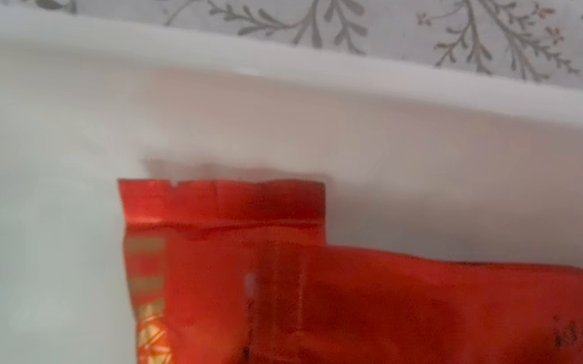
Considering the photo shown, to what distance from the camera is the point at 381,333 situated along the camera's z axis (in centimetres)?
10.7

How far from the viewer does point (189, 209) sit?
0.392 ft

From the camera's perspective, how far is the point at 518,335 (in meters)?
0.103

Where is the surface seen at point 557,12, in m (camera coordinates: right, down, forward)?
(0.084, -0.049, 0.146)

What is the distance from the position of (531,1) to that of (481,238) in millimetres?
72

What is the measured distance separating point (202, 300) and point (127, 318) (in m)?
0.033

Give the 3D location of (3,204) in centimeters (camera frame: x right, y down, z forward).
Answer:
(-8.8, 0.7, 14.2)

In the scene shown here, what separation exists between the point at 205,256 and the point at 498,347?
76mm

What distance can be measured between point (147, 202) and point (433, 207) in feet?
0.272

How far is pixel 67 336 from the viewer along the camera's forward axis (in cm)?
13.2

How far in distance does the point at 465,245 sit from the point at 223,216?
72 mm

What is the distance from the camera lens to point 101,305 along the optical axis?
133 millimetres

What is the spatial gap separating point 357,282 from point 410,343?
1.9cm

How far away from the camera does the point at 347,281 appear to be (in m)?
0.109

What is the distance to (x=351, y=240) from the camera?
0.134 meters

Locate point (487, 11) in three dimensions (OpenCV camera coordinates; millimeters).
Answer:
(62, -49, 147)

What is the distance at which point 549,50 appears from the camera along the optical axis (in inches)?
5.65

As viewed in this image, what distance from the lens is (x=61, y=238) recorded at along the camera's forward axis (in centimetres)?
13.8
